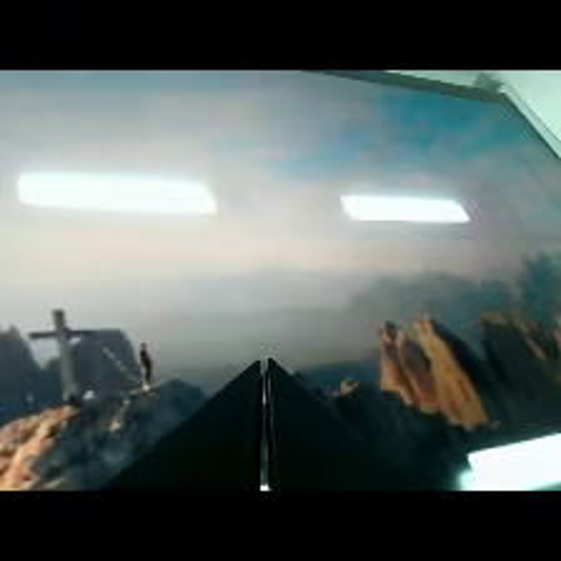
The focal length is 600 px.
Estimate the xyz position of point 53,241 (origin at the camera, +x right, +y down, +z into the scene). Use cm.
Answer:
(-19.5, -4.6, 56.5)

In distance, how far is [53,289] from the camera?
532 mm

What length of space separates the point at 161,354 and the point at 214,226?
0.594 feet

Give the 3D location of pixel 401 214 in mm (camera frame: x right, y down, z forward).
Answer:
(187, -102, 802)

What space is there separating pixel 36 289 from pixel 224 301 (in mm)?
175

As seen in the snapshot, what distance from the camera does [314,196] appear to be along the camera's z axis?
757mm

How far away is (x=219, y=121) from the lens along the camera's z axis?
78.3cm

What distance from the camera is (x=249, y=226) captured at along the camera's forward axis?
677mm

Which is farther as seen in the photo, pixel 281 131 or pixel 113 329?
pixel 281 131

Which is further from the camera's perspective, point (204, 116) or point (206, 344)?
point (204, 116)

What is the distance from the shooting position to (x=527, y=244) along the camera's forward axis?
34.33 inches

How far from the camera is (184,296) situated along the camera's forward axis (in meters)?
0.581

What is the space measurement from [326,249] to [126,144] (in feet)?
0.854

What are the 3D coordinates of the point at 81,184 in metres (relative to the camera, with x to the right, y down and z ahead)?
(-0.187, -0.110, 0.624)

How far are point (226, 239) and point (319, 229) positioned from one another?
5.03 inches

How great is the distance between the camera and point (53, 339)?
501 mm

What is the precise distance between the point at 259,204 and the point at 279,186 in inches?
1.97

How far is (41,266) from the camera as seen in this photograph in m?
0.542

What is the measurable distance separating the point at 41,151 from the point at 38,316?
0.214 meters

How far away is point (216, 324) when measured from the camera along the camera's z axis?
1.884ft
